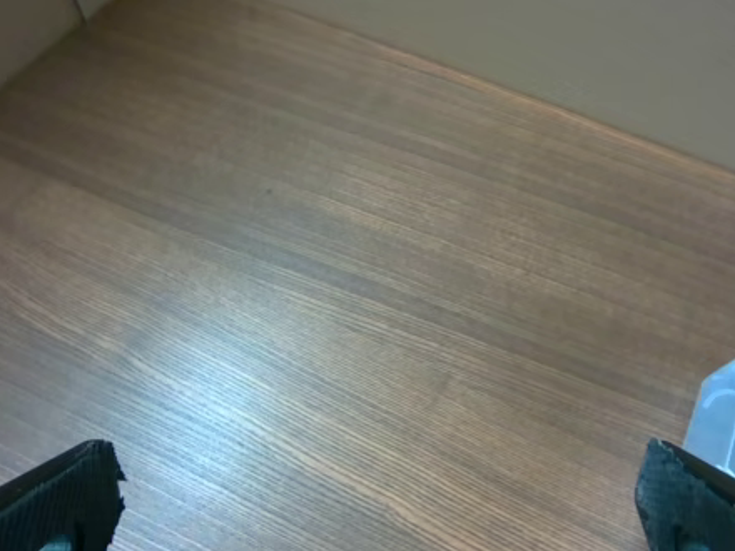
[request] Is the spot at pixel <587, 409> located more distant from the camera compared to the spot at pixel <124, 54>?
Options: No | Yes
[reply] No
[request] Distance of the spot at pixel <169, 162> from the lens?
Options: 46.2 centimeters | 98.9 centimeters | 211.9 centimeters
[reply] 46.2 centimeters
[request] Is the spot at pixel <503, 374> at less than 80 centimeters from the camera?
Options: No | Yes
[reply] Yes
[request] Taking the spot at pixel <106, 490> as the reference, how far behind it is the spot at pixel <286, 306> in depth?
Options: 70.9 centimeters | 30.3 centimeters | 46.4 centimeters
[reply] 30.3 centimeters
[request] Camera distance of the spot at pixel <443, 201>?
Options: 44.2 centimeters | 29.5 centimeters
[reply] 44.2 centimeters
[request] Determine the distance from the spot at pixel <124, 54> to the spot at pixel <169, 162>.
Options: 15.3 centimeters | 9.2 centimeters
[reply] 15.3 centimeters
